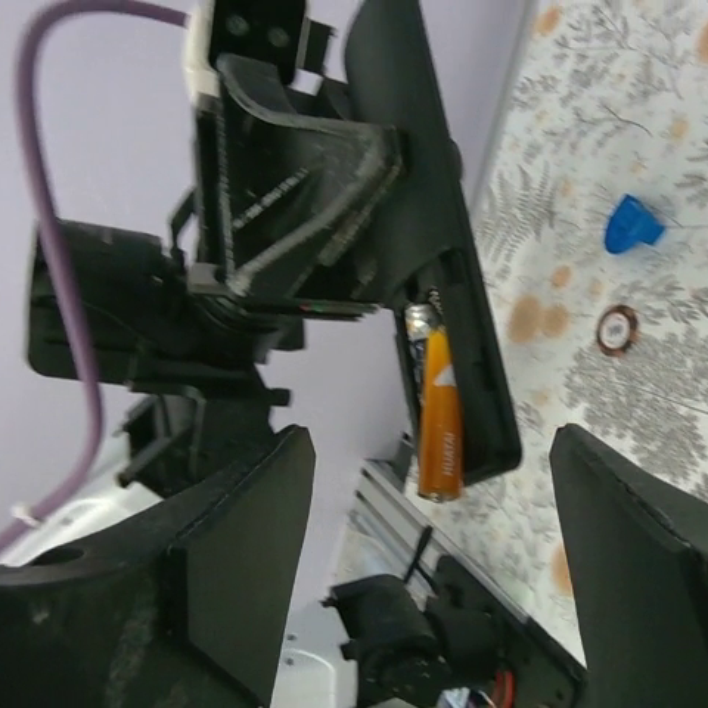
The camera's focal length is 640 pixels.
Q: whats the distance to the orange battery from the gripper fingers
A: 0.4 inches
